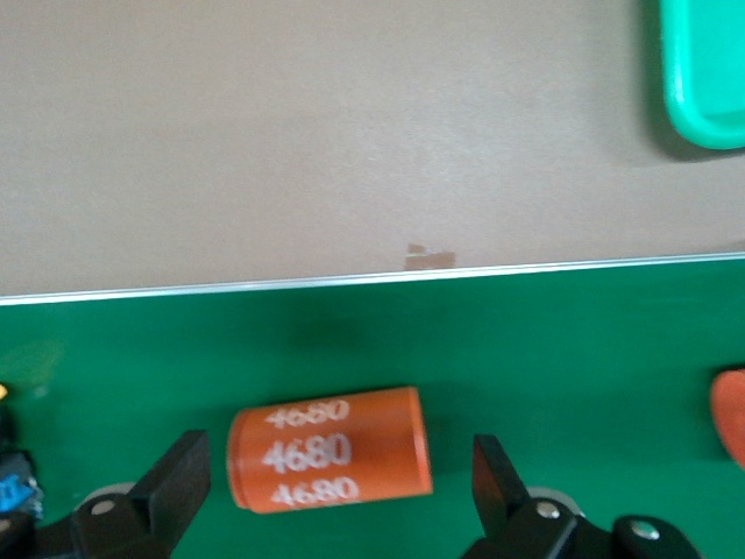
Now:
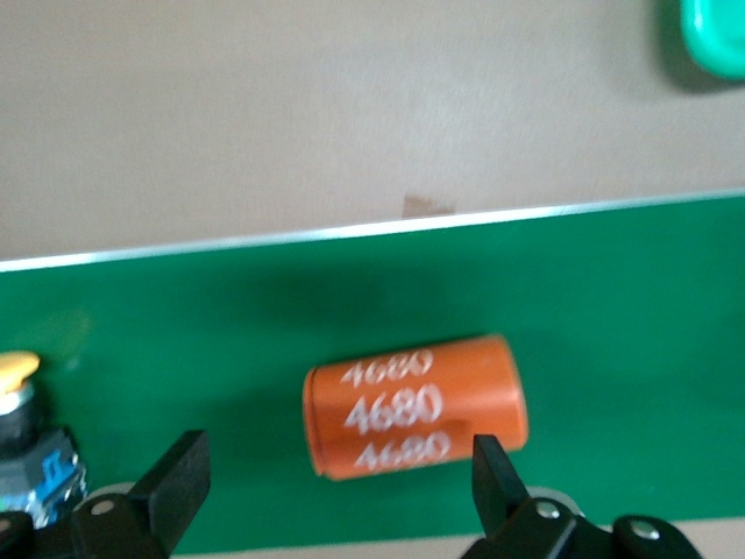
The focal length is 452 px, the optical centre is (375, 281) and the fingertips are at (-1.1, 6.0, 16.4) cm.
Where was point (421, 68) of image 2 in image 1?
[428, 129]
